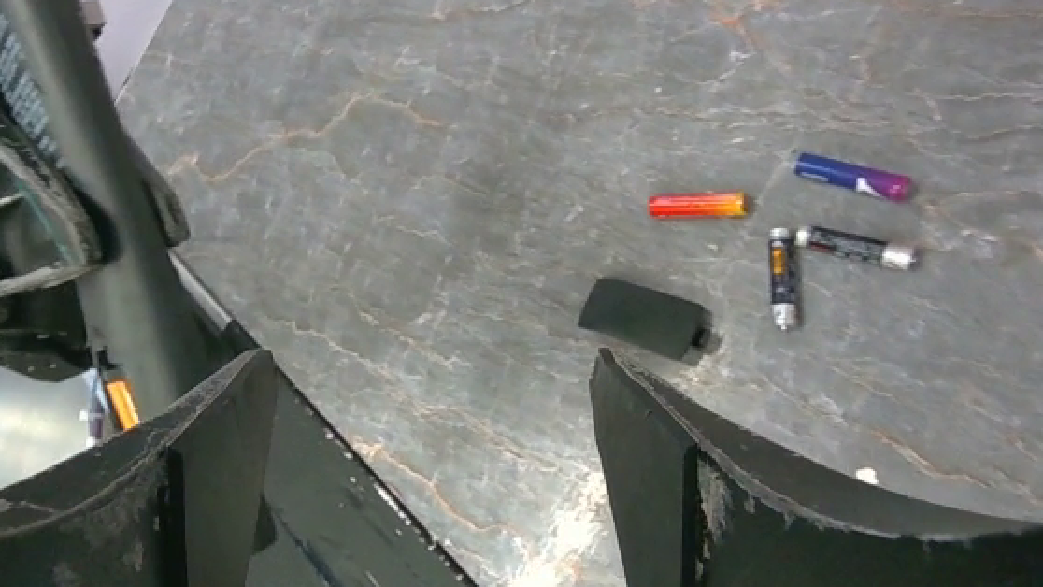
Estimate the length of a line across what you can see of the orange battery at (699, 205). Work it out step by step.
True size ≈ 4.3 cm
Endpoints: (649, 205), (746, 205)
Apparent size = 746 − 649 = 97 px
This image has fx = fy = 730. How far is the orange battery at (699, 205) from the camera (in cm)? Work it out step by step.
Depth = focal length × true size / apparent size = 730 × 4.3 / 97 = 32.4 cm
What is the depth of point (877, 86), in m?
0.308
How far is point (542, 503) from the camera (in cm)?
34.8
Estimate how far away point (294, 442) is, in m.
0.441
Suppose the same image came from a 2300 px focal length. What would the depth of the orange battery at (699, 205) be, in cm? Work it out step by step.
Depth = focal length × true size / apparent size = 2300 × 4.3 / 97 = 102.0 cm
